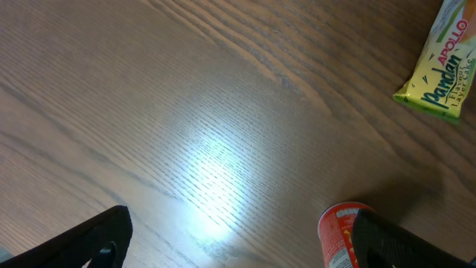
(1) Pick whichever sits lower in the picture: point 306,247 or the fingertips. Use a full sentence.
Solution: In the picture, point 306,247 appears lower than the fingertips.
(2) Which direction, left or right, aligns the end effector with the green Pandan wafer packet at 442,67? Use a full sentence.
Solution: To reach the green Pandan wafer packet at 442,67, the hand has to go right.
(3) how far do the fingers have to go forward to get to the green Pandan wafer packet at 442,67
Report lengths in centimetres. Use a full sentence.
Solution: Along where the gripper points, the separation between its tips and the green Pandan wafer packet at 442,67 is 13 cm.
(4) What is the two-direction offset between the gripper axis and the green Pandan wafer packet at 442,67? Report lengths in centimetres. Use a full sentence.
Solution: To center the green Pandan wafer packet at 442,67 on the tool axis, the gripper moves 16 cm to the right and 4 cm up.
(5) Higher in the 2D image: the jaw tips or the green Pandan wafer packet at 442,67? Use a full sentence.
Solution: The green Pandan wafer packet at 442,67 is higher in the 2D image.
